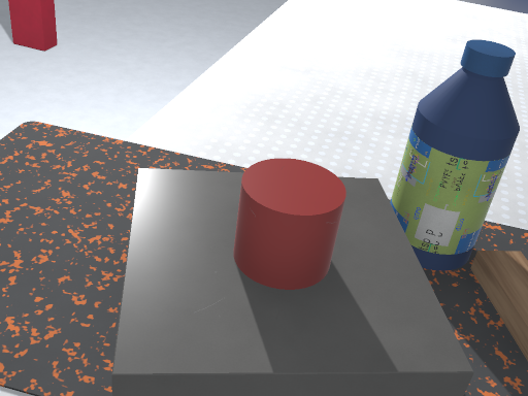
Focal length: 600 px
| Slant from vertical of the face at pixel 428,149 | 1° |
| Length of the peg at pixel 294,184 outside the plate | 48 mm |
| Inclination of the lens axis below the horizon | 33° |
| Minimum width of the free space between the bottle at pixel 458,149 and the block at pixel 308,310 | 16 mm |
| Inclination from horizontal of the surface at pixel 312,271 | 90° |
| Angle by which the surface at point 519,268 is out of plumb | 90° |
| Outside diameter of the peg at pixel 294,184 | 54 mm |
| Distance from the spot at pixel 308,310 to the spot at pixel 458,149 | 152 mm |
